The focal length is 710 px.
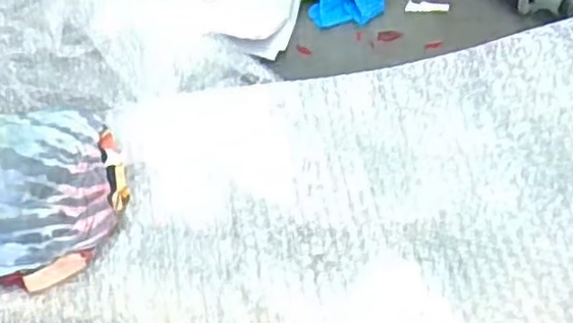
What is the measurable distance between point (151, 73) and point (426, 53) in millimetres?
259

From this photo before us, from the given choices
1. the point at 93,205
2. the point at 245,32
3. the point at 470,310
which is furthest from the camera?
the point at 245,32

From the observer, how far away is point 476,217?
1.842 feet

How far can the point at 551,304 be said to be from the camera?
1.694 feet

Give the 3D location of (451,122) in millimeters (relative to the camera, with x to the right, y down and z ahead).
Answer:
(141, -33, 608)

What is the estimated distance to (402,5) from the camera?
0.707m

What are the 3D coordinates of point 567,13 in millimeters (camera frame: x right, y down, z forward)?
(255, -134, 642)

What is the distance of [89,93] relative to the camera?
0.653 metres

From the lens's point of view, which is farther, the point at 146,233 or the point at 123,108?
the point at 123,108

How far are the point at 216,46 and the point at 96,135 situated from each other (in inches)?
5.36

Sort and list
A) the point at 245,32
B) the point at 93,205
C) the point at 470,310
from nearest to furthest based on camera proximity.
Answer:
the point at 470,310 < the point at 93,205 < the point at 245,32

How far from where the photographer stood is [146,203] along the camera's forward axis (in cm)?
57.5

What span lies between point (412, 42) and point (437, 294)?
0.854ft

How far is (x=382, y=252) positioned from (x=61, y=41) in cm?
35.8

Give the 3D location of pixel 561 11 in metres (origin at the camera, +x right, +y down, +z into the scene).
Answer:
(0.251, -0.137, 0.646)

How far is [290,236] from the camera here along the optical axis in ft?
1.829

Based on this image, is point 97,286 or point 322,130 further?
point 322,130

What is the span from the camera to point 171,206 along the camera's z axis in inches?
22.56

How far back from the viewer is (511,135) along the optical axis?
592mm

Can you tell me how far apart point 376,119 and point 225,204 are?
15.1cm

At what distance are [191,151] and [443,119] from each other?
21.7 centimetres

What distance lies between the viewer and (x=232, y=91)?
635 millimetres
